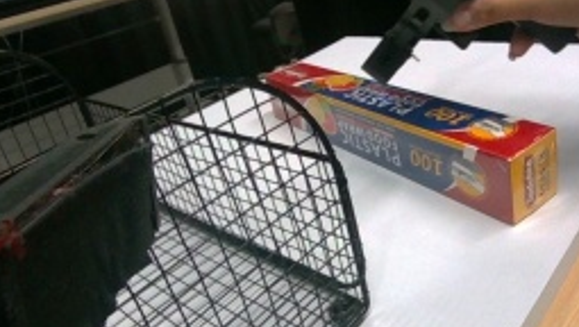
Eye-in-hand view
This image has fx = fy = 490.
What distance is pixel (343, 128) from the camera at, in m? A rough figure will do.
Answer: About 0.46 metres
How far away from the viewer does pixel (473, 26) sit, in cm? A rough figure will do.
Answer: About 32 centimetres
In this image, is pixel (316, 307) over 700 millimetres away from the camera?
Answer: No
